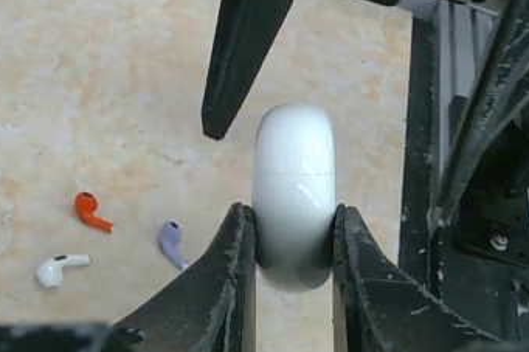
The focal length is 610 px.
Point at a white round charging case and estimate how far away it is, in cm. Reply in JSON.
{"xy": [293, 188], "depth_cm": 13.5}
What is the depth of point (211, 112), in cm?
17.1
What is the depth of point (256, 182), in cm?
13.9
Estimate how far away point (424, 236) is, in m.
0.498
